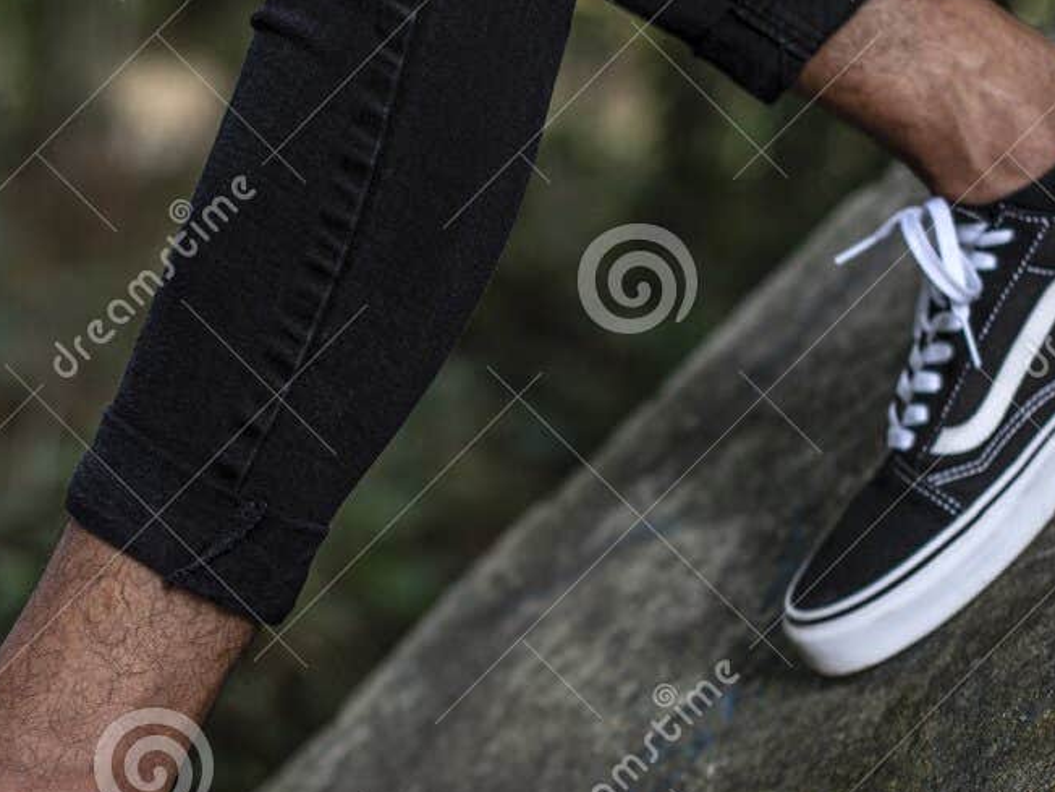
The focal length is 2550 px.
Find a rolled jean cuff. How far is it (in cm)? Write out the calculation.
Pixel: (190, 525)
Endpoints: (80, 464), (301, 587)
Apparent span = sqrt((301 - 80)^2 + (587 - 464)^2) = 253 px
Physical span: about 9.1 cm
Depth = focal length * physical span / apparent span = 2550 * 9.1 / 253 = 91.7 cm
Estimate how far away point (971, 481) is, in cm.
106.9
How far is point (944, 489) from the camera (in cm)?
107.2
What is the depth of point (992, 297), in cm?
108.7
